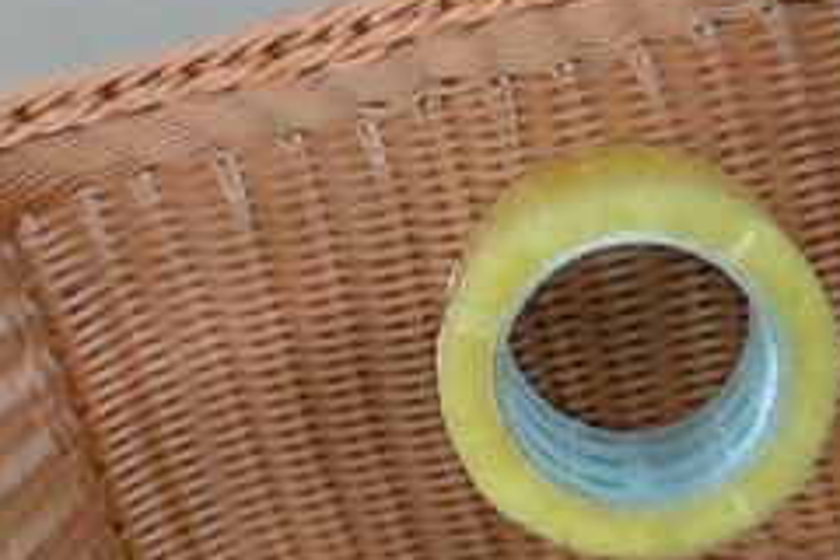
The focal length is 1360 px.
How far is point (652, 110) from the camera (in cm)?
41.4
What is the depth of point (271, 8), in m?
0.41
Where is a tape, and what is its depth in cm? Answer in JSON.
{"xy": [687, 484], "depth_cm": 38.0}
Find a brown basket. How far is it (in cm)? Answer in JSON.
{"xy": [134, 292], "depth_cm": 42.6}
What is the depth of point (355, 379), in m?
0.43
